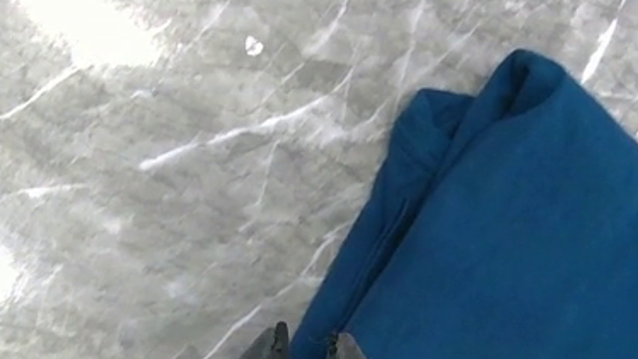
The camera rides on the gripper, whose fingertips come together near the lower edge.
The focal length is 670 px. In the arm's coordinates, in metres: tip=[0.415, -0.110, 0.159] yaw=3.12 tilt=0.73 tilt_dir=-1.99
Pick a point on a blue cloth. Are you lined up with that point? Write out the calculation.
Blue cloth: pixel (538, 288)
Where the gripper would land if it went straight down: (209, 237)
Offset right in the picture ≈ 0.145 m
Offset up in the picture ≈ -0.025 m
Picture right, in the arm's axes = (cos(yaw), sin(yaw)) = (cos(3.12), sin(3.12)) = (-1.000, 0.022)
Picture up, in the arm's axes = (-sin(yaw), cos(yaw)) = (-0.022, -1.000)
Move = offset right × picture right + offset up × picture up = 0.145 × (-1.000, 0.022) + (-0.025) × (-0.022, -1.000) = (-0.144, 0.028) m
Goal = tip + move = (0.415, -0.110) + (-0.144, 0.028) = (0.271, -0.082) m
Distance to move = √((-0.144)² + 0.028²) = 0.147 m
Lined up (within 0.02 m)? 0.147 ≥ 0.02, so no
